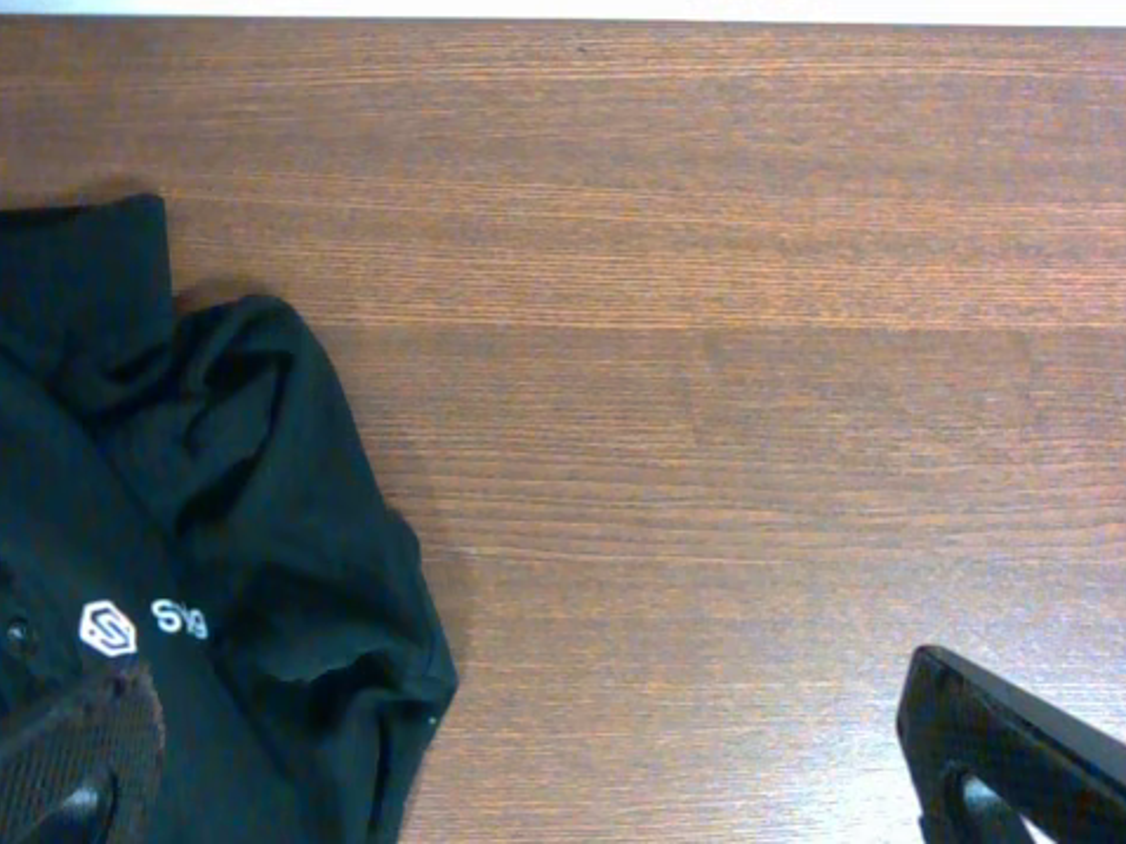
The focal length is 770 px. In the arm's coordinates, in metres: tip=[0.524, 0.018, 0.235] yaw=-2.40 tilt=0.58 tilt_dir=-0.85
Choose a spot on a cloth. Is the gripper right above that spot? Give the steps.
Cloth: pixel (128, 430)
Where the gripper would land: (527, 567)
Error right in the image ≈ -0.149 m
Error up in the image ≈ 0.052 m
Image right, in the arm's axes = (cos(yaw), sin(yaw)) = (cos(-2.40), sin(-2.40)) = (-0.737, -0.675)
Image up, in the arm's axes = (-sin(yaw), cos(yaw)) = (0.675, -0.737)
Move = error right · image right + error up · image up = -0.149 · (-0.737, -0.675) + 0.052 · (0.675, -0.737) = (0.145, 0.062) m
Goal = tip + move = (0.524, 0.018) + (0.145, 0.062) = (0.669, 0.080) m
Distance to move = √(0.145² + 0.062²) = 0.158 m
Lined up (within 0.02 m)? 0.158 ≥ 0.02, so no
